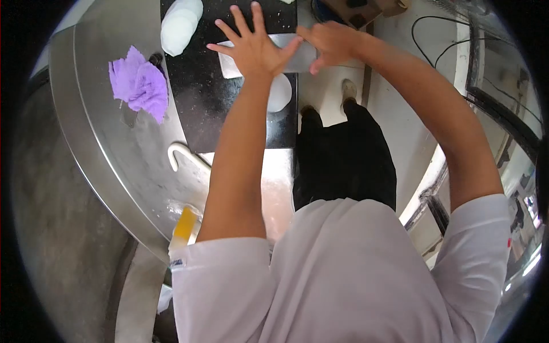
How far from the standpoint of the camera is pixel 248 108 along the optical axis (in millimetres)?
244

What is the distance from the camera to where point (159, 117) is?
40.2 cm

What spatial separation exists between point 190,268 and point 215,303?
0.140 ft

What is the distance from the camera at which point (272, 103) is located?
380 millimetres

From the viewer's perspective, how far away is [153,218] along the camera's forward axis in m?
0.79

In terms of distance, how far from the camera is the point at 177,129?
1.414 ft

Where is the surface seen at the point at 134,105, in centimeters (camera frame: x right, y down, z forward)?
(-41.0, -20.6, 32.7)

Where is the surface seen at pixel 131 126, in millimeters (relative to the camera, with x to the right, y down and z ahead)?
(-505, -180, 411)

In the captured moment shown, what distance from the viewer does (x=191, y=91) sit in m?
0.34

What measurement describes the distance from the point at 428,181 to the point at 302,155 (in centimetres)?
55.2

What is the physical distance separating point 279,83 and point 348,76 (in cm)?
94.6

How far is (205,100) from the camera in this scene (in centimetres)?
36.1

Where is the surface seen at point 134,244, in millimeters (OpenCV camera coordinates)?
(-1289, 570, 1054)

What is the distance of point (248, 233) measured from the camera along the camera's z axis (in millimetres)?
177

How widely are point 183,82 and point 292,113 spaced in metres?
0.28

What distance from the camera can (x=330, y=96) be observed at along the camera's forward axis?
3.749 feet

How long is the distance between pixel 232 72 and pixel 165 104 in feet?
0.75
